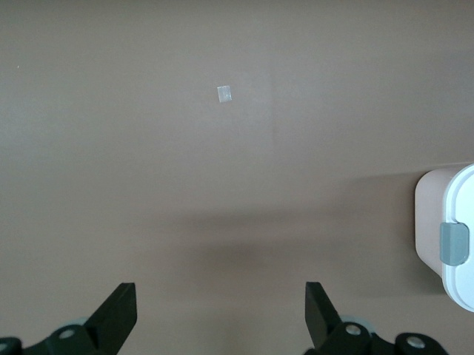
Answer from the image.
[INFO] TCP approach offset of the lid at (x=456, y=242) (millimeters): 255
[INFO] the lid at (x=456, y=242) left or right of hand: right
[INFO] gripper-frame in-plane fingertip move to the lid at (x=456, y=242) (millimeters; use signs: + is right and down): 332, 52
